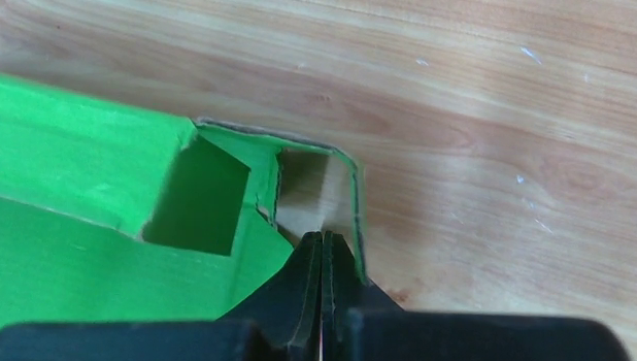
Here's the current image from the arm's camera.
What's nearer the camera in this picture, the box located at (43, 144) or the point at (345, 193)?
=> The nearer one is the box located at (43, 144).
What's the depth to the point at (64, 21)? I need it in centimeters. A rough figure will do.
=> Roughly 17 cm.
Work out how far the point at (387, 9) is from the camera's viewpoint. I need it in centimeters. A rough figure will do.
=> About 15 cm from the camera.
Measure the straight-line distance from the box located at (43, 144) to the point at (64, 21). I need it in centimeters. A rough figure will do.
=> Estimated: 11 cm.
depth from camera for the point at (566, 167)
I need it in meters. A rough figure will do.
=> It's about 0.14 m away.
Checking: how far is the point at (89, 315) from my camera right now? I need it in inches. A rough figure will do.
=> 7 in from the camera.
